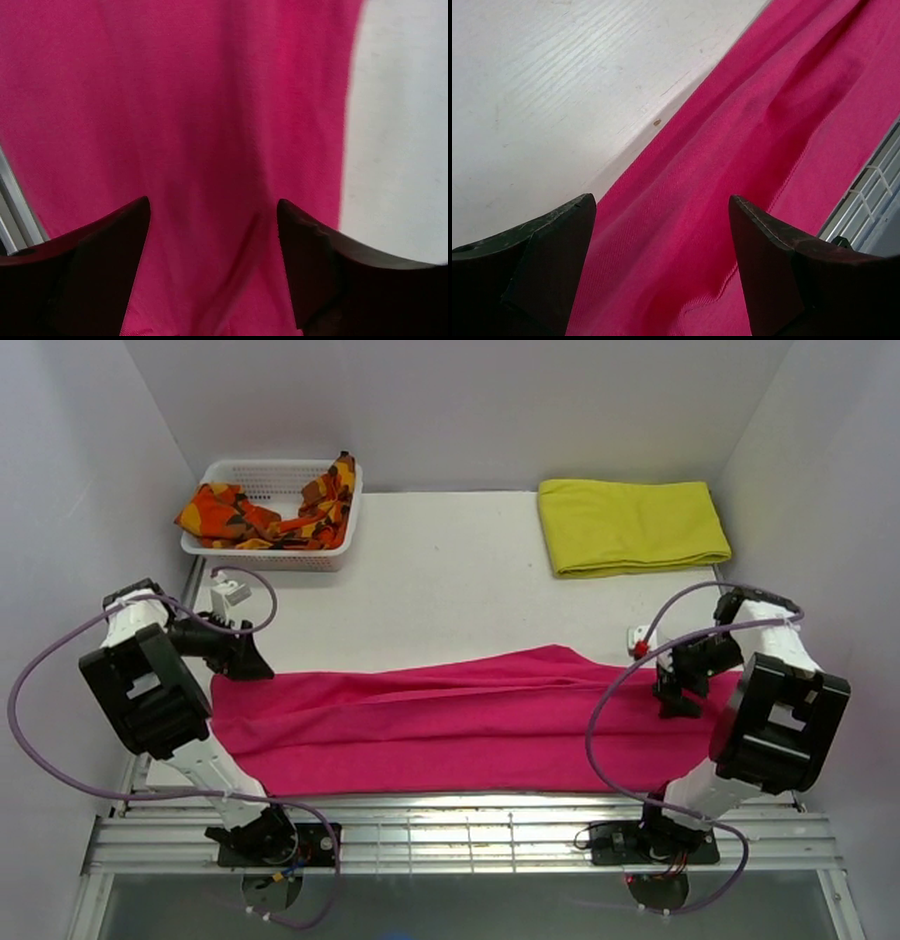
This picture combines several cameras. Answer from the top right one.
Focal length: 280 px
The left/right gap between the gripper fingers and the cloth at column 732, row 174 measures 2 in to the right.
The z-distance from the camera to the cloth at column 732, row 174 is 9 in.
